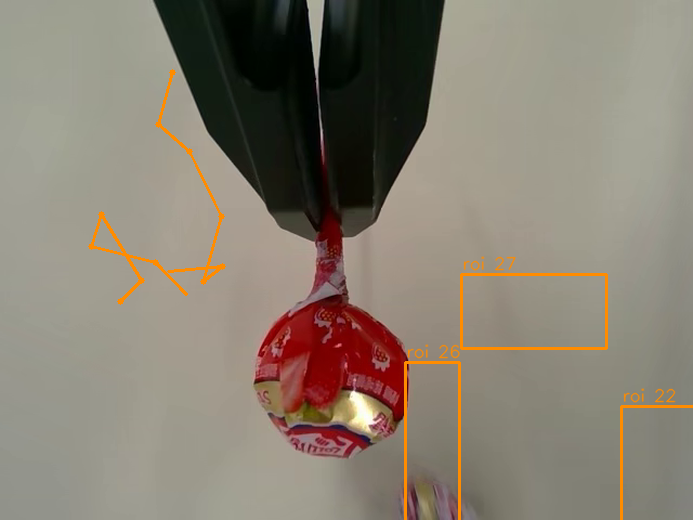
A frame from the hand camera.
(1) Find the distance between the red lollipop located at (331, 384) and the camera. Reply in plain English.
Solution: Around 3 inches.
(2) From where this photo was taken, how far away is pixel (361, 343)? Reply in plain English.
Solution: Roughly 3 inches.
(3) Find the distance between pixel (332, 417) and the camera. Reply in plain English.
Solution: The depth is 3 inches.
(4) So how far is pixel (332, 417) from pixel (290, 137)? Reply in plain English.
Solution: ~2 inches
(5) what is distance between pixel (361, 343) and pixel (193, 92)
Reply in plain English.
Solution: ~2 inches
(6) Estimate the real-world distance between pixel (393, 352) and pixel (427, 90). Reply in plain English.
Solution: My estimate is 2 inches.
